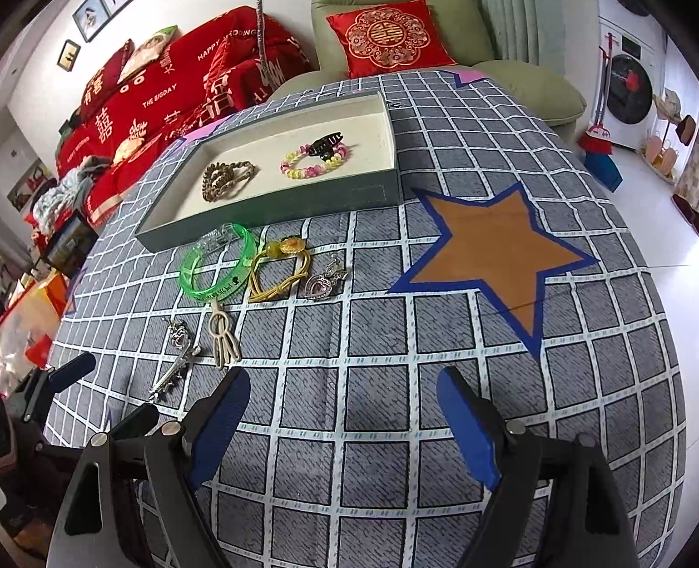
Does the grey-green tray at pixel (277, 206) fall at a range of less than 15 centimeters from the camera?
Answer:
no
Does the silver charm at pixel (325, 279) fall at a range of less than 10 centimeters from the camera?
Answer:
no
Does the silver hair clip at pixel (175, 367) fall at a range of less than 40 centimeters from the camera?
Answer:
yes
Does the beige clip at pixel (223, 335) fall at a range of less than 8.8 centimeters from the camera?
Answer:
no
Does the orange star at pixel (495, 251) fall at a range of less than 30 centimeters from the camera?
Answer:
yes
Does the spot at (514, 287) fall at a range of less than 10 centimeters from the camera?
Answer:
no
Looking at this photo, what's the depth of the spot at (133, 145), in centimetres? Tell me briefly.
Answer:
Roughly 121 centimeters.
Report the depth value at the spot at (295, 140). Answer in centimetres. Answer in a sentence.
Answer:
The camera is 33 centimeters from the spot at (295, 140).
